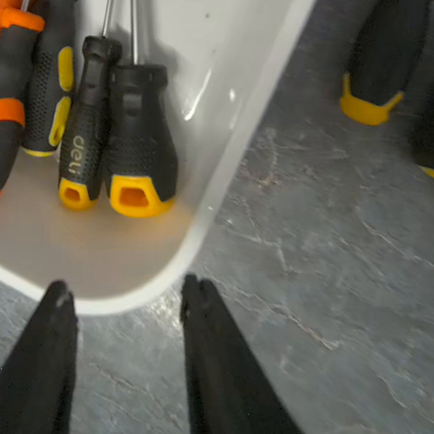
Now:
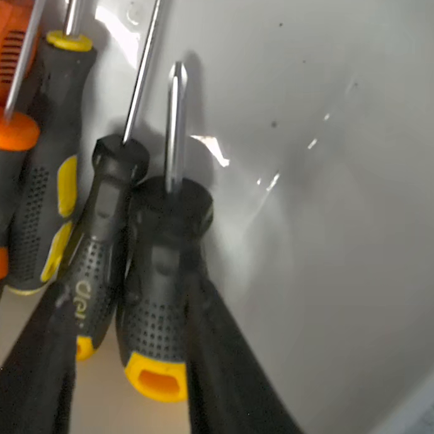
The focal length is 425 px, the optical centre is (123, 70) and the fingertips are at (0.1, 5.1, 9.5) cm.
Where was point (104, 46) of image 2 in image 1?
out of view
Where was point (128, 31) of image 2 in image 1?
out of view
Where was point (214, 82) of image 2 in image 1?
out of view
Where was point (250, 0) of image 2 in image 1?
out of view
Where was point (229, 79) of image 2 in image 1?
out of view
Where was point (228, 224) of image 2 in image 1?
[183, 100]
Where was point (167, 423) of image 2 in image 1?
[140, 241]
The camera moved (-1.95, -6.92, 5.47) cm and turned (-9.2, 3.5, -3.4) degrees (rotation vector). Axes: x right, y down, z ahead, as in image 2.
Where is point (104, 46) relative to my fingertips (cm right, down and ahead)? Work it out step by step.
In image 1: out of view, so can't triangulate
Depth by eye ≈ 14.1 cm
Right of the camera = (x - centre x) × depth / focal length = (104 - 123) × 14.1 / 425 = -0.6 cm
Down from the camera = (y - centre y) × depth / focal length = (46 - 70) × 14.1 / 425 = -0.8 cm
From the fingertips = (right, down, depth) - fingertips = (-0.6, -0.8, 14.1) - (0.1, 5.1, 9.5) = (-0.7, -5.9, 4.6) cm
If I closed now, would that point be between the fingertips? no
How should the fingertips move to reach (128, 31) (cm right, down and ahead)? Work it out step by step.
In image 1: out of view, so can't triangulate
Depth by eye ≈ 13.9 cm
Right of the camera = (x - centre x) × depth / focal length = (128 - 123) × 13.9 / 425 = 0.2 cm
Down from the camera = (y - centre y) × depth / focal length = (31 - 70) × 13.9 / 425 = -1.3 cm
From the fingertips = (right, down, depth) - fingertips = (0.2, -1.3, 13.9) - (0.1, 5.1, 9.5) = (0.1, -6.4, 4.4) cm
If I closed now, would that point be between the fingertips? no
